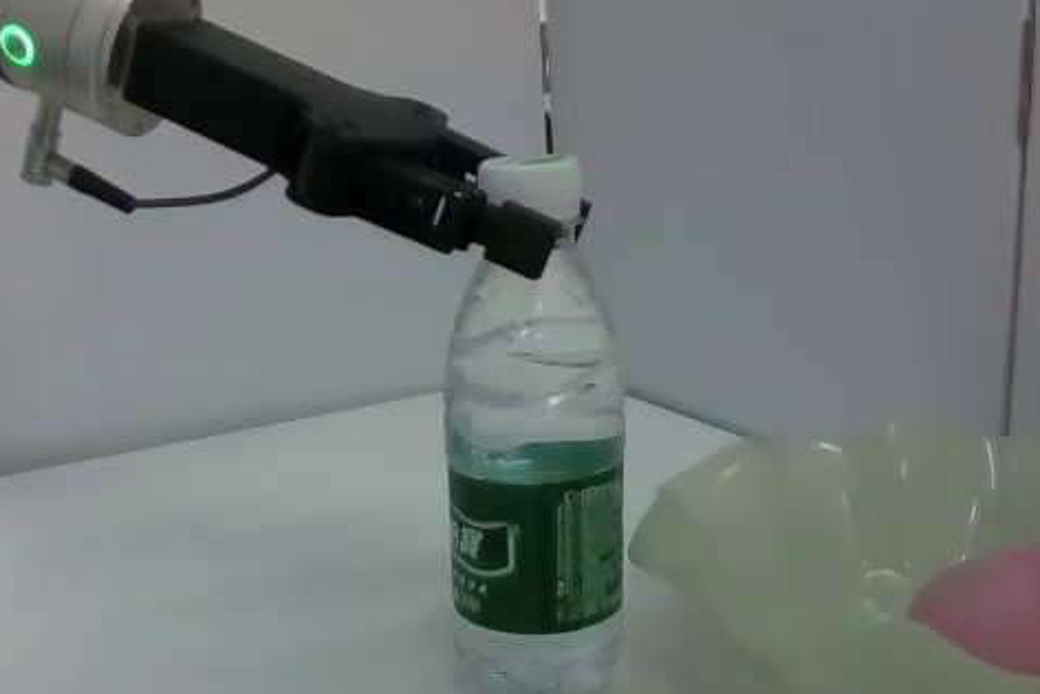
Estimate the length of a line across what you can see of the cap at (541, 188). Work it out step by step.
Physical span ≈ 3.2 cm
Edges: (481, 188), (582, 188)
Span in pixels = 582 − 481 = 101 px
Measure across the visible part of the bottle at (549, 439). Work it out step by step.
Physical span ≈ 5.8 cm
Edges: (448, 439), (624, 439)
Span in pixels = 624 − 448 = 176 px
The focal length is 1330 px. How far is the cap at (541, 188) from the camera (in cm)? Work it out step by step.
Depth = focal length × physical span / span in pixels = 1330 × 3.2 / 101 = 42.1 cm
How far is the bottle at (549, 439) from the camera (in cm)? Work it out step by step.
Depth = focal length × physical span / span in pixels = 1330 × 5.8 / 176 = 43.8 cm
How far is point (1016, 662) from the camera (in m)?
0.411
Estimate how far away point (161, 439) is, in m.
0.849
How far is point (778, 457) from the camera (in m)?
0.541
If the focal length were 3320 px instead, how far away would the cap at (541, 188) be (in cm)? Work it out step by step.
Depth = focal length × physical span / span in pixels = 3320 × 3.2 / 101 = 105.2 cm
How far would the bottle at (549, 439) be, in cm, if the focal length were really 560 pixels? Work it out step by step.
Depth = focal length × physical span / span in pixels = 560 × 5.8 / 176 = 18.5 cm
